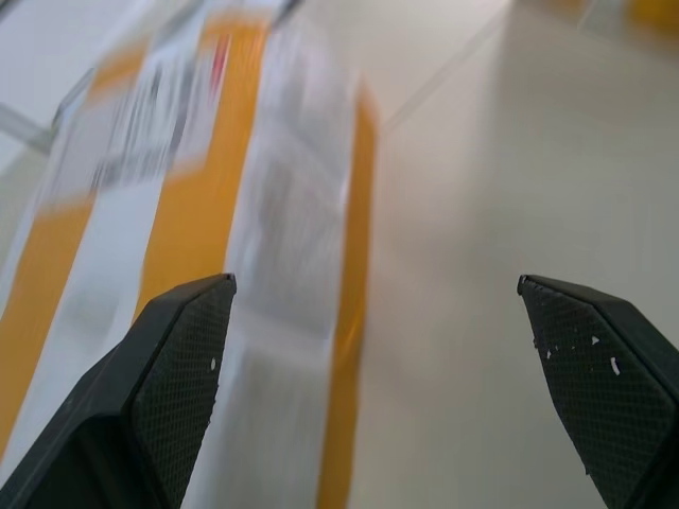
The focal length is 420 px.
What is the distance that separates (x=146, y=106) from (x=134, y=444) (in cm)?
19.2

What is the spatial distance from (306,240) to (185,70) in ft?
0.352

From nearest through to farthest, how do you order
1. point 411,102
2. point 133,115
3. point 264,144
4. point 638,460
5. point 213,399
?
point 638,460
point 213,399
point 264,144
point 133,115
point 411,102

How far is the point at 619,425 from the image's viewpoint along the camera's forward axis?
2.62 inches

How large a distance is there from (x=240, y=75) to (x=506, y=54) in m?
0.165

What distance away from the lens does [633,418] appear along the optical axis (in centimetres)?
6.3

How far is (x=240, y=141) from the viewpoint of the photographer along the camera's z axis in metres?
0.169

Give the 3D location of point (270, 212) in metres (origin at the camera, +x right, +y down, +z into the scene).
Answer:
(-0.027, -0.016, 0.160)

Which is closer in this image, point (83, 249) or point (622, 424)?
point (622, 424)

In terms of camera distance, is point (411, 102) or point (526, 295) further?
point (411, 102)

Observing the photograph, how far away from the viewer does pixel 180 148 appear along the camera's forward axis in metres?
0.182

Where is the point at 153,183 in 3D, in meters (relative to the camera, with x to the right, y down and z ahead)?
(-0.081, -0.031, 0.181)

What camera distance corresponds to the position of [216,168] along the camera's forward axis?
0.552 feet

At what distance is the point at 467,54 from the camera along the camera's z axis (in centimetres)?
26.5

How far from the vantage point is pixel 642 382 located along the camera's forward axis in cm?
6.1

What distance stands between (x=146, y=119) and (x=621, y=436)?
0.216 metres

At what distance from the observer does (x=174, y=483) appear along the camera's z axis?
2.62 inches

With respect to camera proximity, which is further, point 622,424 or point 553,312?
point 553,312

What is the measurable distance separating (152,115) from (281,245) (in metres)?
0.101

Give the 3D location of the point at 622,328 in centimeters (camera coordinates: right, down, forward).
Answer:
(4.7, 1.2, 6.9)

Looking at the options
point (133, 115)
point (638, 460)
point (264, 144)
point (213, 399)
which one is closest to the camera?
point (638, 460)

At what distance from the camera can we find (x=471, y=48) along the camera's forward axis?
0.869 feet

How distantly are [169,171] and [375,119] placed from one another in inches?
5.67
